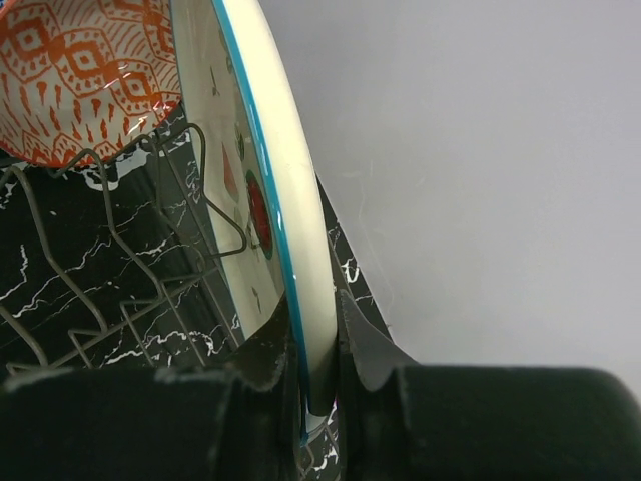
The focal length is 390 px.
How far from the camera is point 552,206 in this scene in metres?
0.310

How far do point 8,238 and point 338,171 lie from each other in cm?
28.5

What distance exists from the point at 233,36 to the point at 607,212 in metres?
0.307

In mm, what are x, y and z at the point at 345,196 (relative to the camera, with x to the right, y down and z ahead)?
(22, -52, 428)

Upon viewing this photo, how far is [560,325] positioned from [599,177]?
0.147 meters

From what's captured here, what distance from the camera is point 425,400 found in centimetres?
3.3

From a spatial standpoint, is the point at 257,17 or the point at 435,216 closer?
the point at 257,17

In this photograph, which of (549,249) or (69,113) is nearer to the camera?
(69,113)

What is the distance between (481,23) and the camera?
27.5cm

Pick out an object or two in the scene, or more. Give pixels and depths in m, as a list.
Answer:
- red patterned bowl (85, 75): 0.200 m

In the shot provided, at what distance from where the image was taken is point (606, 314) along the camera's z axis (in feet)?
1.079

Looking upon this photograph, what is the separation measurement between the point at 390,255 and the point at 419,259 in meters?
0.034

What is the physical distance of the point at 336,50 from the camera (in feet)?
1.142

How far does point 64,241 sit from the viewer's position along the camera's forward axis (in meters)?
0.242

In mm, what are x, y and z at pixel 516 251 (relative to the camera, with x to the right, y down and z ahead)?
(171, 6, 347)

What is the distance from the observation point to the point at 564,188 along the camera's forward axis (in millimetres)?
299

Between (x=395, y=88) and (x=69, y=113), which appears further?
(x=395, y=88)

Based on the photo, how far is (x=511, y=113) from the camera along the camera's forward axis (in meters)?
0.293
